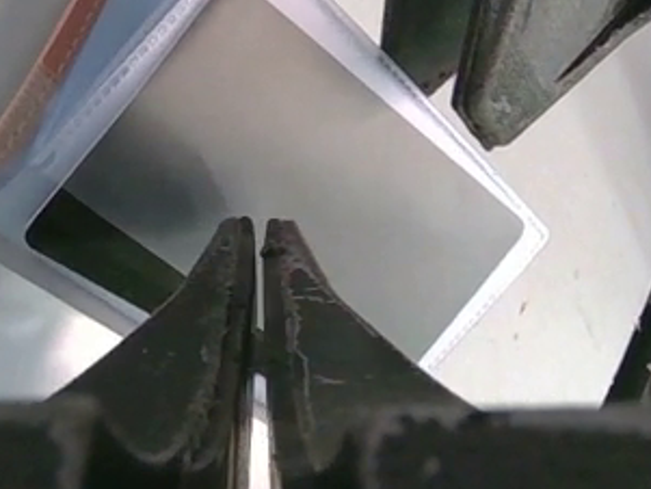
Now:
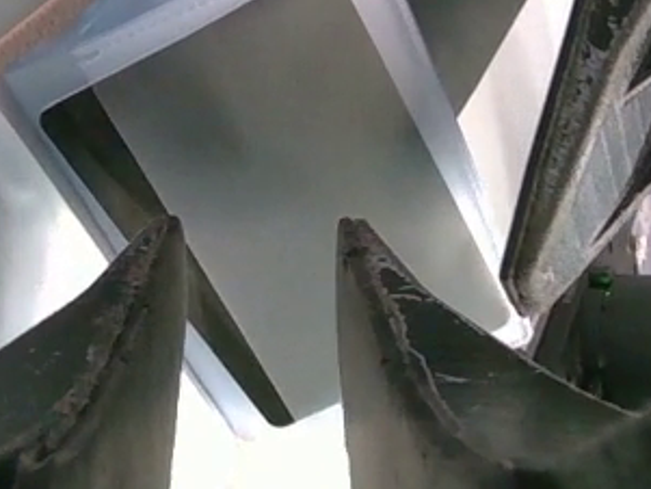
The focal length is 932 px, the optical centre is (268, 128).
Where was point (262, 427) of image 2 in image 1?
hidden
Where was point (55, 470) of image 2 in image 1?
on the gripper
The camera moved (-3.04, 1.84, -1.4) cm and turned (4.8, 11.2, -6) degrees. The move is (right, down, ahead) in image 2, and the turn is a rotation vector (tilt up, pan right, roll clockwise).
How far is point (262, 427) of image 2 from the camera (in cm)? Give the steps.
Match in image 1: hidden, so can't triangulate
Depth by eye ≈ 18.8 cm
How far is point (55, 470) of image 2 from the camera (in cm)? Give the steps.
Match in image 1: it moves with the camera, so can't triangulate
Depth by eye ≈ 6.0 cm
